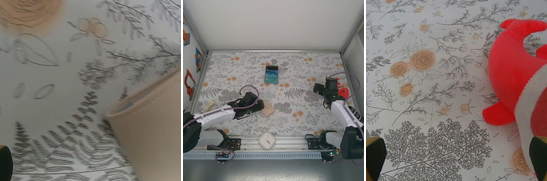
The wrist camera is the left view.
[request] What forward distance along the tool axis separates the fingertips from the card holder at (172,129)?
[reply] 31 mm
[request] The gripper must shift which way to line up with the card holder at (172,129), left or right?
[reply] right
